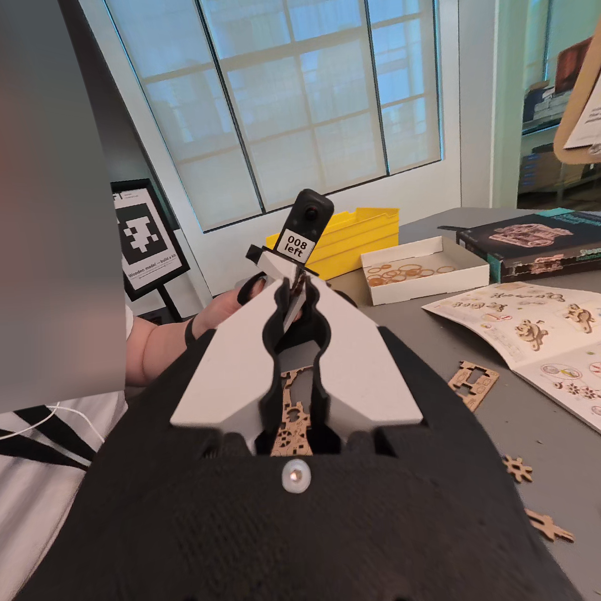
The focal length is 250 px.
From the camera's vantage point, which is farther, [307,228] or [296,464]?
[307,228]

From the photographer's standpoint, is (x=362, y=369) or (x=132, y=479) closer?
(x=132, y=479)

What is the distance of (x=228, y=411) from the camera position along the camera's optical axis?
6.6 cm

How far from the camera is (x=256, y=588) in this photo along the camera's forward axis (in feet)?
0.124

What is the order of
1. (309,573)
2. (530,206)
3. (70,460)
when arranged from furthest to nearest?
1. (530,206)
2. (70,460)
3. (309,573)

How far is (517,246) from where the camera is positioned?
1.236ft

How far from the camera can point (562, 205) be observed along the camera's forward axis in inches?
106.28

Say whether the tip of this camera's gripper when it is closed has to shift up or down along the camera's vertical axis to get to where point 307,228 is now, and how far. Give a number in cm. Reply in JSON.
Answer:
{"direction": "up", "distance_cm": 7.2}

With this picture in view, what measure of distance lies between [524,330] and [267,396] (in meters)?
0.300

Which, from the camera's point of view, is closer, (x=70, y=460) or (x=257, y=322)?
(x=257, y=322)

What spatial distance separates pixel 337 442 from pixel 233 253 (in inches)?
113.22

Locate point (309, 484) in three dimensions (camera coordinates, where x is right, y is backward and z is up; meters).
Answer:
(0.002, -0.050, -0.036)

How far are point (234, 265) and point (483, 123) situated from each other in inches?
122.35

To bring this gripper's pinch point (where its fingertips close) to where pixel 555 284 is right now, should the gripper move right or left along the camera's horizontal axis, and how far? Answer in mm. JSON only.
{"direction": "right", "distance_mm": 339}

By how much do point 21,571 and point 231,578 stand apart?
0.271m

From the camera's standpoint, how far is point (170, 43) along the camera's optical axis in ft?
7.363

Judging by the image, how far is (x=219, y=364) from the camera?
80mm

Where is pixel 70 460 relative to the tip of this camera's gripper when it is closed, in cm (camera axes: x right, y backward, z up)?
(-20.9, -7.8, -16.0)

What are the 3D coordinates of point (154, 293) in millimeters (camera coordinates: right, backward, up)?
(-1465, -2535, 71)

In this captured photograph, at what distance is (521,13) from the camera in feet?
7.756

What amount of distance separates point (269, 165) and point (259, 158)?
4.57 inches

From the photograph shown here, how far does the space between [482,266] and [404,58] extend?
11.565 ft

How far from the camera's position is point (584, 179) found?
8.926ft

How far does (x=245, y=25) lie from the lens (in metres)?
2.313

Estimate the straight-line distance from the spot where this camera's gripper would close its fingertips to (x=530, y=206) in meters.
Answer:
4.036

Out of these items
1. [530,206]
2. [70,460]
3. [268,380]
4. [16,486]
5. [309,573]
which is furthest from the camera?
[530,206]

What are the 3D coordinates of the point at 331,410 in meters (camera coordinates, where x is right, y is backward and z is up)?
(0.008, -0.070, -0.031)
